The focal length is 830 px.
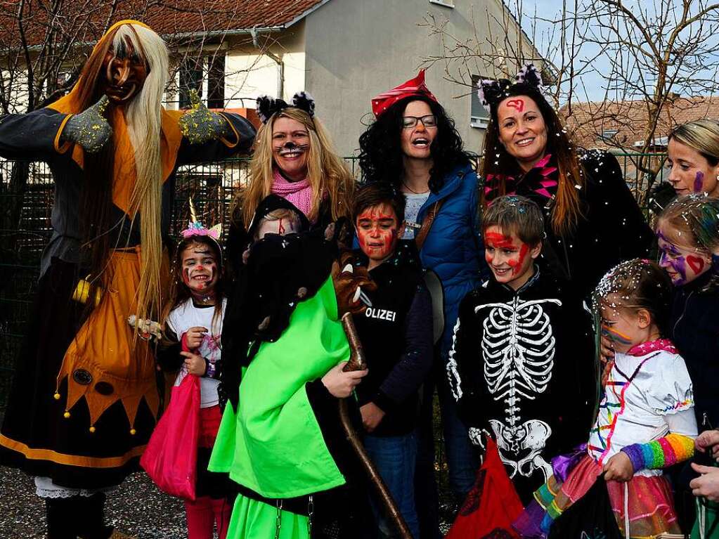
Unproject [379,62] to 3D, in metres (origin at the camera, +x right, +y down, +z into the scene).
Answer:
(0.42, -4.41, 17.72)

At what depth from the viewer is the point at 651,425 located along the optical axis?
2.66 m

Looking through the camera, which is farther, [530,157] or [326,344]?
[530,157]

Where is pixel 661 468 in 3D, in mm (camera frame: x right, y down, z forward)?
(949, 625, 2609)

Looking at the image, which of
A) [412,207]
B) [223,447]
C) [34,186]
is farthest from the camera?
[34,186]

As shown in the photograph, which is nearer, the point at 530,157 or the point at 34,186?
the point at 530,157

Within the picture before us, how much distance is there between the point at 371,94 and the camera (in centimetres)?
1758

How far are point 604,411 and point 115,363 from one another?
1.94 metres

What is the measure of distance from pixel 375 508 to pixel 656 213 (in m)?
1.79

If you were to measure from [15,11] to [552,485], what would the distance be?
5265 mm

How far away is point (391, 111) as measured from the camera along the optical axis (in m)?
3.70

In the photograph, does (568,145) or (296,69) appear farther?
(296,69)

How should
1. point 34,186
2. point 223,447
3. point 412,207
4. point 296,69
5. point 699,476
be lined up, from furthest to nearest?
point 296,69 → point 34,186 → point 412,207 → point 223,447 → point 699,476

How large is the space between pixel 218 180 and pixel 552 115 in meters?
2.47

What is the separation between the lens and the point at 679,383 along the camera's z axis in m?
2.61

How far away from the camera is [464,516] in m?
3.09

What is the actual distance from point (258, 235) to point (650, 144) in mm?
3050

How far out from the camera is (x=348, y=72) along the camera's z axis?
17.0m

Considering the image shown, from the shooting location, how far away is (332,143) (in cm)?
388

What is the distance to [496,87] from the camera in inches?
138

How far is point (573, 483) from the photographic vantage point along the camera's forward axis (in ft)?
9.09

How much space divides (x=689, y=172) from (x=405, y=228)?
1.13 m

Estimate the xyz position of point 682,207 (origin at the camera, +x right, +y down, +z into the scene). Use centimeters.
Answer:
(105, -20, 270)
